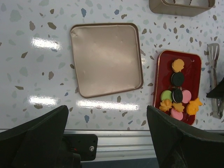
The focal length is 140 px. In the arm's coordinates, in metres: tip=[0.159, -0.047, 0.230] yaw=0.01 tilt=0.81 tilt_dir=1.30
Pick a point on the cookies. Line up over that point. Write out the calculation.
Cookies: pixel (177, 95)
Spot straight below the gripper: (86, 88)
Error right in the picture ≈ 0.280 m
Error up in the picture ≈ -0.026 m
Picture right, in the arm's axes = (cos(yaw), sin(yaw)) = (cos(0.01), sin(0.01)) = (1.000, 0.010)
Picture up, in the arm's axes = (-sin(yaw), cos(yaw)) = (-0.010, 1.000)
Move = error right × picture right + error up × picture up = 0.280 × (1.000, 0.010) + (-0.026) × (-0.010, 1.000) = (0.280, -0.023) m
Target = tip + move = (0.159, -0.047) + (0.280, -0.023) = (0.439, -0.070) m
Length of the move = √(0.280² + (-0.023)²) = 0.281 m
Already lined up (within 0.02 m)? 0.281 ≥ 0.02, so no
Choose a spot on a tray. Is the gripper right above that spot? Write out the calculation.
Tray: pixel (194, 70)
Spot straight below the gripper: (86, 88)
Error right in the picture ≈ 0.358 m
Error up in the picture ≈ 0.055 m
Picture right, in the arm's axes = (cos(yaw), sin(yaw)) = (cos(0.01), sin(0.01)) = (1.000, 0.010)
Picture up, in the arm's axes = (-sin(yaw), cos(yaw)) = (-0.010, 1.000)
Move = error right × picture right + error up × picture up = 0.358 × (1.000, 0.010) + 0.055 × (-0.010, 1.000) = (0.357, 0.059) m
Target = tip + move = (0.159, -0.047) + (0.357, 0.059) = (0.516, 0.012) m
Length of the move = √(0.357² + 0.059²) = 0.362 m
Lined up (within 0.02 m)? 0.362 ≥ 0.02, so no
